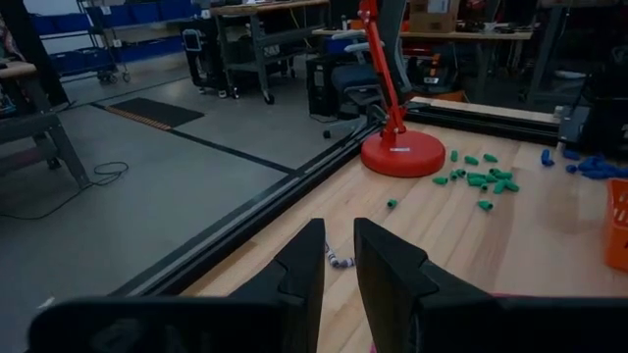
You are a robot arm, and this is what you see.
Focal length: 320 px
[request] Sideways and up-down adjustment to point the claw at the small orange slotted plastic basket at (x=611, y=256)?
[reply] Correction is 12.1 in to the right and 5.4 in down.
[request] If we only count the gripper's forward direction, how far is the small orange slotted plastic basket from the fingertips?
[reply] Still 7.7 in.
